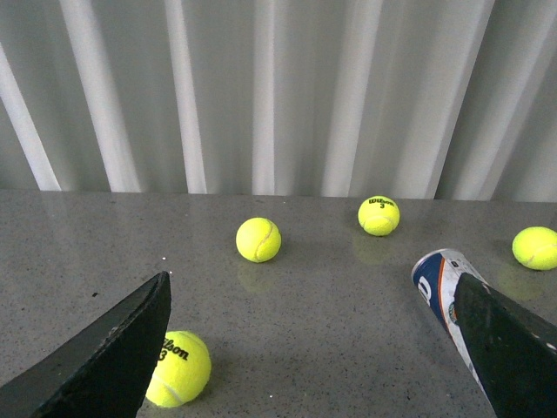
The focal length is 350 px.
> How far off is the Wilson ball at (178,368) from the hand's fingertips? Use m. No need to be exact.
0.26 m
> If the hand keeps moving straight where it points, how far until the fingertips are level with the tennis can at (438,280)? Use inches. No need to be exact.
9 in
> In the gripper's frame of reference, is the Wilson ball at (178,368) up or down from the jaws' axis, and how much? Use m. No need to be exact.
0.20 m down
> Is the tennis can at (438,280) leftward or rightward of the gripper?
Right
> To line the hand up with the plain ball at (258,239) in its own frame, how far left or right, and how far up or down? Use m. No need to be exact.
0.04 m left / 0.21 m down
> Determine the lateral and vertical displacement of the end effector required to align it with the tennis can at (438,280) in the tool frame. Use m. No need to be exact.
0.17 m right / 0.19 m down
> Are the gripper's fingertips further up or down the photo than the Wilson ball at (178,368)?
Up
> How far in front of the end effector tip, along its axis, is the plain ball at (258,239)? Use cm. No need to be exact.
33 cm
